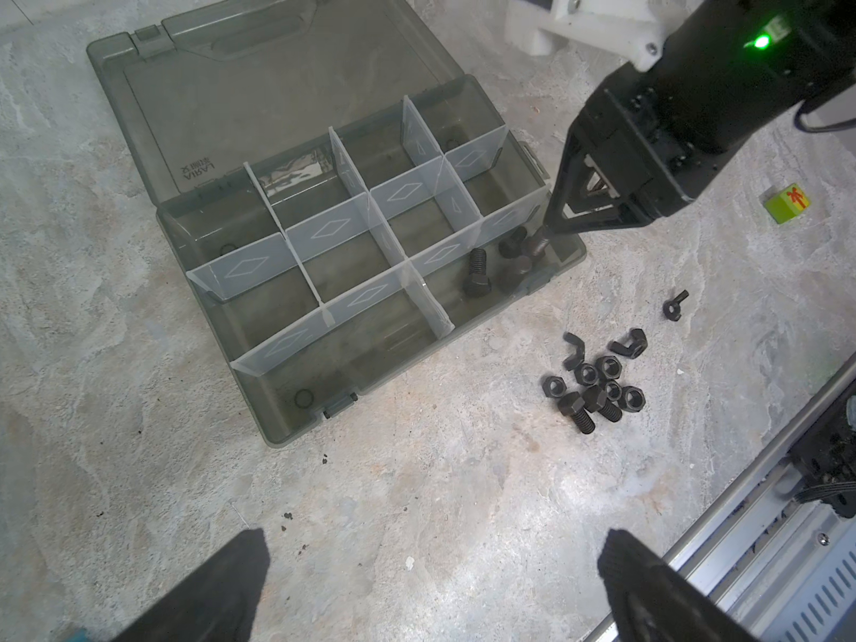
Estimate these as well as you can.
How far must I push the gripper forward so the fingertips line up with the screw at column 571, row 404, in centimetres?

Still 19.0 centimetres.

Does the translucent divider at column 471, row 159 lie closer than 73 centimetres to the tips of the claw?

yes

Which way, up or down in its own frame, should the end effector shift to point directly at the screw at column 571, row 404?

It's down.

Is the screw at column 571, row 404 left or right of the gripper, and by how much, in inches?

That's 4.6 inches right.

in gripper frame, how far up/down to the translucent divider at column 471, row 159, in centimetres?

Move 7.6 centimetres up.

